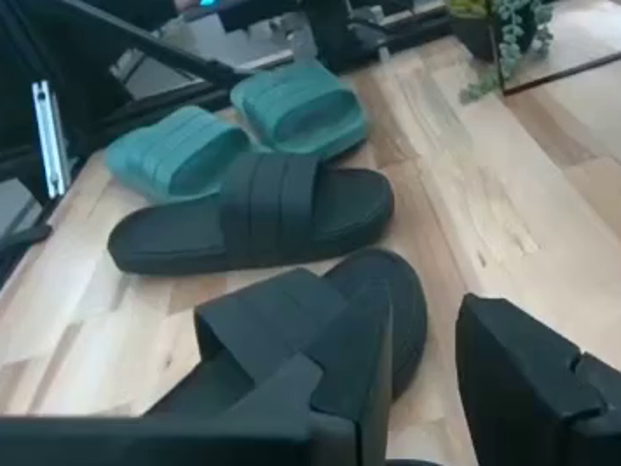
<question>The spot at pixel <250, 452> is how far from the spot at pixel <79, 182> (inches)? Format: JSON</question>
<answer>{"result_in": 29.2}</answer>
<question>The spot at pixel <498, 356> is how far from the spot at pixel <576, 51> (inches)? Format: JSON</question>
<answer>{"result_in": 22.5}</answer>
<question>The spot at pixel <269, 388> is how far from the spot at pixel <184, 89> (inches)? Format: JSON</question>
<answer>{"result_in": 31.2}</answer>
